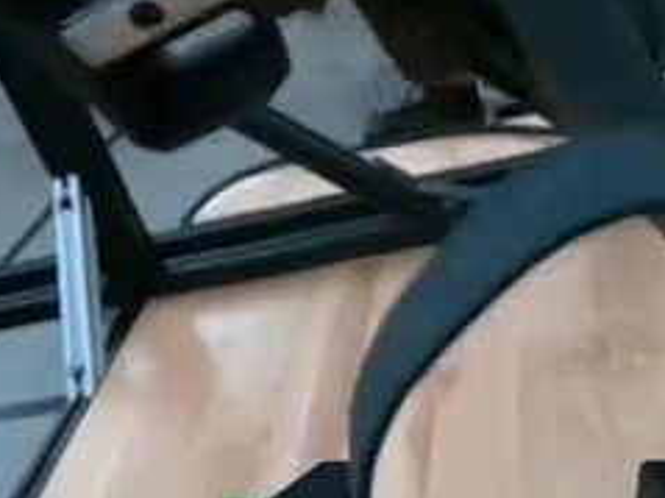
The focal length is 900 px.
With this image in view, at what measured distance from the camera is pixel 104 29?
16.3 centimetres

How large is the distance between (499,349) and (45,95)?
0.34 m

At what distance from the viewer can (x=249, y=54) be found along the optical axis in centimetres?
17.9

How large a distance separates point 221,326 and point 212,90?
1.441ft

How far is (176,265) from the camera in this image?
2.209 ft

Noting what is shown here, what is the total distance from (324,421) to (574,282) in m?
0.17

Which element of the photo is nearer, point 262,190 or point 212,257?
point 212,257

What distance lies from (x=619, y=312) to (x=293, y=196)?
0.32 metres

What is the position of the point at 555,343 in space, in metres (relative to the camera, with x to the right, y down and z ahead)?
(0.121, 0.051, 0.477)

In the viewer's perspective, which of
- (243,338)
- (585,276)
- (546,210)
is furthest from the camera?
(243,338)

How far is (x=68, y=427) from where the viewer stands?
1.838 ft

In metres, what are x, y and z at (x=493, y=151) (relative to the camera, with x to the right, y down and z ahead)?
(0.123, -0.072, 0.682)

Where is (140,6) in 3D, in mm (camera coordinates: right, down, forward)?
(-32, -41, 162)

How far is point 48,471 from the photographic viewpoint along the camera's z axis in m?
0.53

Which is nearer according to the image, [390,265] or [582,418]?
[582,418]

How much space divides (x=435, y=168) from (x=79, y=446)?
326mm

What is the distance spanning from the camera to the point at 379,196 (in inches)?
23.93

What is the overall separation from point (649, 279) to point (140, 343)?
1.109 feet

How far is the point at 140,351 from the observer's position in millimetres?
613

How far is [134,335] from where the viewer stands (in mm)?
635

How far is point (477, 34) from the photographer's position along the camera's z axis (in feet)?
0.48

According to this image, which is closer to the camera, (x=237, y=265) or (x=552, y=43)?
(x=552, y=43)

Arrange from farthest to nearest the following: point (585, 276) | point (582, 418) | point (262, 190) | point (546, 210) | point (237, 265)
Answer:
1. point (262, 190)
2. point (237, 265)
3. point (585, 276)
4. point (582, 418)
5. point (546, 210)
